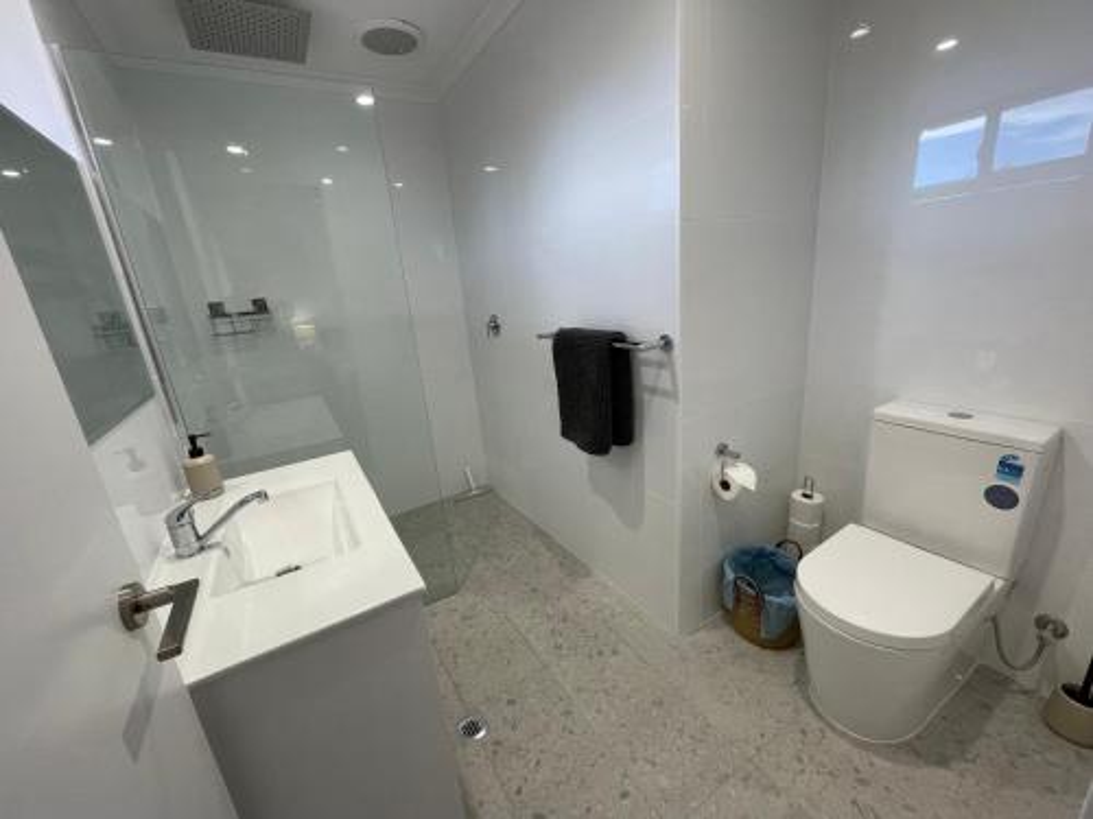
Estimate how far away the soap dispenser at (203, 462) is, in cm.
139.0
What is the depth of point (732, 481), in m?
1.603
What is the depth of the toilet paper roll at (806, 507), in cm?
182.3
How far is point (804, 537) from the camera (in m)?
1.848
